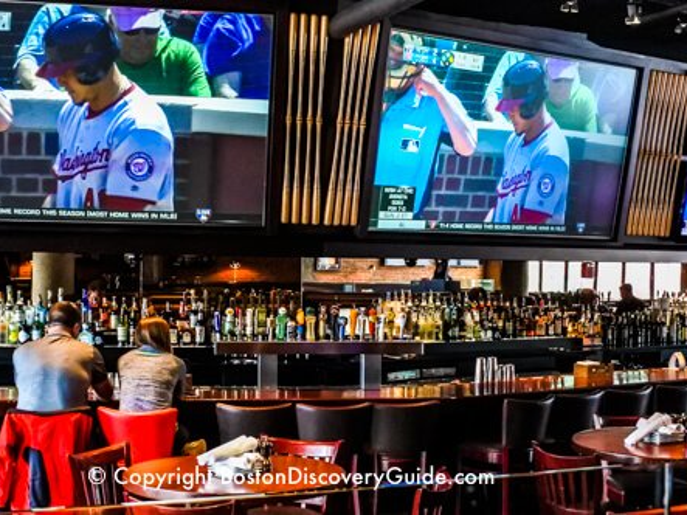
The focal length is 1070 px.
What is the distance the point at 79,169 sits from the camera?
280 inches

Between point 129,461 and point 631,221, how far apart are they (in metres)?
5.96

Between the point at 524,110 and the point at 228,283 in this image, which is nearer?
the point at 524,110

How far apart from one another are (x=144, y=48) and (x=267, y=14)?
0.85 m

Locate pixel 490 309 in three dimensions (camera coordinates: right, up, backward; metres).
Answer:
(1.24, -0.44, -9.13)

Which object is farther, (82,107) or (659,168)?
(659,168)

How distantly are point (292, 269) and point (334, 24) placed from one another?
22.1 feet

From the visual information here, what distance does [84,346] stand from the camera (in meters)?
5.41

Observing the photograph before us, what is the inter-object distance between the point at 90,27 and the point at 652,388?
14.4 ft

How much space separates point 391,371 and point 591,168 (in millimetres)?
2433

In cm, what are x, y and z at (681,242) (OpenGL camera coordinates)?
(305, 13, -982)

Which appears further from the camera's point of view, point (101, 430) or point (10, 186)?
point (10, 186)

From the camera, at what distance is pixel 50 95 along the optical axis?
22.7 feet

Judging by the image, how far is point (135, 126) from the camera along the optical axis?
713 cm

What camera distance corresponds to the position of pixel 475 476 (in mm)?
3769

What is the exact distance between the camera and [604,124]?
29.2 feet

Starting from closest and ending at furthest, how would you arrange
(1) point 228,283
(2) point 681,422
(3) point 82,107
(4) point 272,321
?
(2) point 681,422
(3) point 82,107
(4) point 272,321
(1) point 228,283

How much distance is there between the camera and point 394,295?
30.2 ft

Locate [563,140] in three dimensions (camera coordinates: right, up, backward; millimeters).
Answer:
(1756, 936, -8643)

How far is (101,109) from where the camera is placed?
7039 millimetres

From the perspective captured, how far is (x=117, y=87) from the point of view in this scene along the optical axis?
7.04 metres

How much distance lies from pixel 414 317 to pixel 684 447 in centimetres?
338

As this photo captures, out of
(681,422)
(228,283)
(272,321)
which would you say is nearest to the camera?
(681,422)
